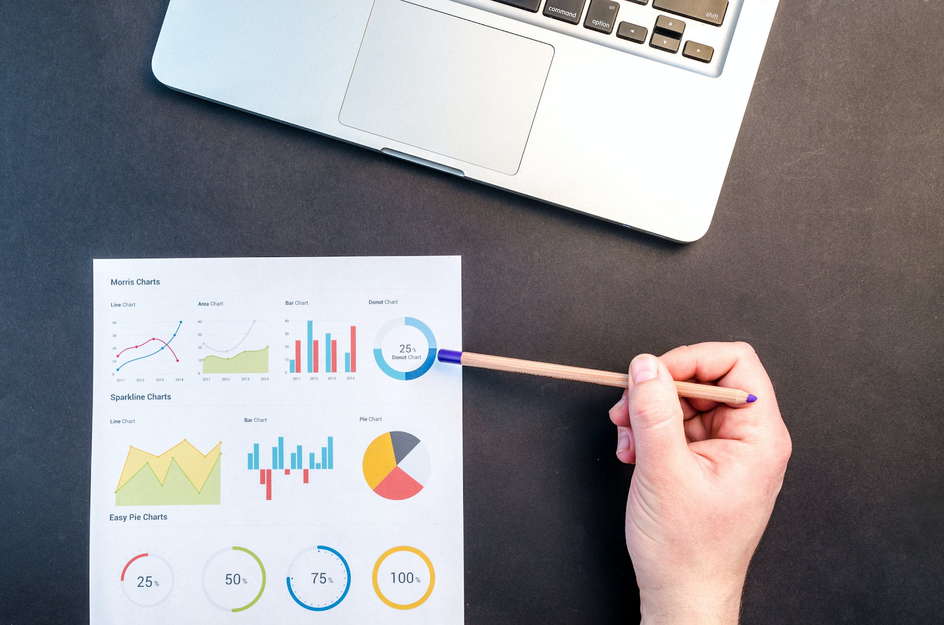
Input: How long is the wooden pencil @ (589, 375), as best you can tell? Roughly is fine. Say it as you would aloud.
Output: seventeen centimetres
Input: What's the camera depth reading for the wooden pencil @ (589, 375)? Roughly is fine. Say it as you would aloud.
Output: forty centimetres
